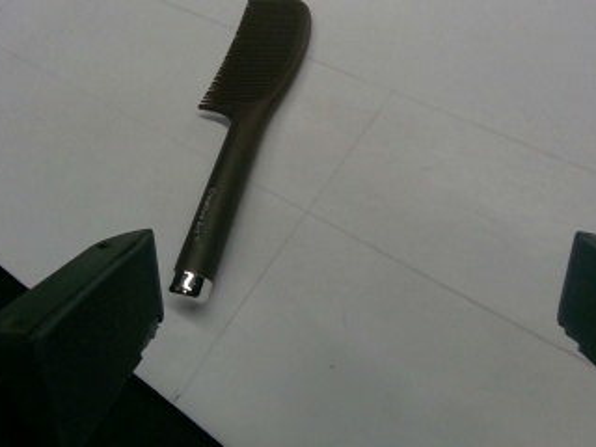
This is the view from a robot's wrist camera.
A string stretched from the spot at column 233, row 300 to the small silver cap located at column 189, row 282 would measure 2.6 centimetres.
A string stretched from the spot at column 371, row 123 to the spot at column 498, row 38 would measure 10.3 centimetres.
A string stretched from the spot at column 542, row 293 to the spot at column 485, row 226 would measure 4.0 centimetres.
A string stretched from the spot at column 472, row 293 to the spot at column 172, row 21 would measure 26.8 centimetres.
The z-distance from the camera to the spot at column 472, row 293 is 18.2 centimetres.
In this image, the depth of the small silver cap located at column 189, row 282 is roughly 18.2 centimetres.
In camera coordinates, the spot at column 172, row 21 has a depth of 29.2 centimetres.
